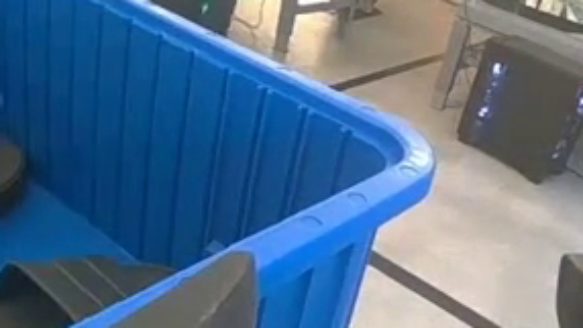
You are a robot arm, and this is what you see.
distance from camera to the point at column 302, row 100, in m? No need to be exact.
0.39 m or so.
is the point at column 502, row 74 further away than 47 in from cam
Yep
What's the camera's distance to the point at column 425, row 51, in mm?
That's 4120 mm.
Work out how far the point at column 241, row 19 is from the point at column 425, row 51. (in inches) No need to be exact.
I get 46 in.
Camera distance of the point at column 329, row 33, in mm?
4100 mm or so.
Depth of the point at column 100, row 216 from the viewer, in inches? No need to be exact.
22 in from the camera.
